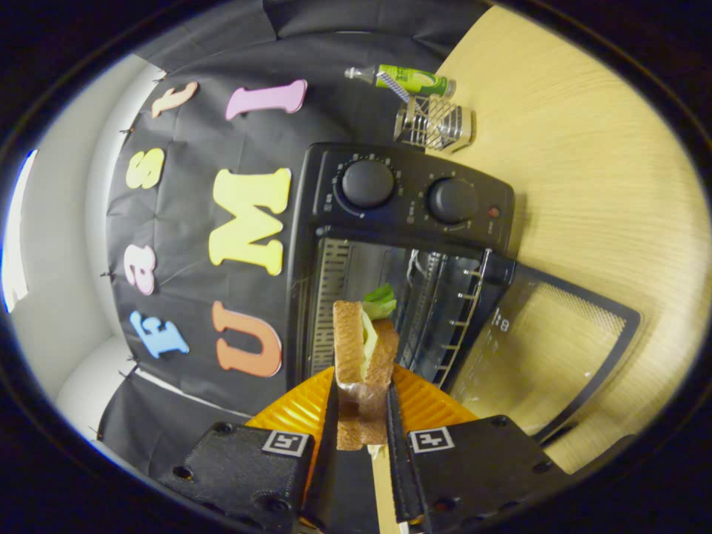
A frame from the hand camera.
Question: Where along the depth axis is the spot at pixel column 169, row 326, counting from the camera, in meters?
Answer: Depth: 0.774 m.

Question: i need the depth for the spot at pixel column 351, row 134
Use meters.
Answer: Looks like 0.612 m.

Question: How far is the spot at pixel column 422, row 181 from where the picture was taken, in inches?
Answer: 6.4 in, roughly.

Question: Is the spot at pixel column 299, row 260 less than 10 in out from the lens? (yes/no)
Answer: Yes

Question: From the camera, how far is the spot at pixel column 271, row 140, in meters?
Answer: Around 0.615 m.

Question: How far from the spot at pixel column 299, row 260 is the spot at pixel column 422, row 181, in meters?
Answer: It's about 0.114 m.

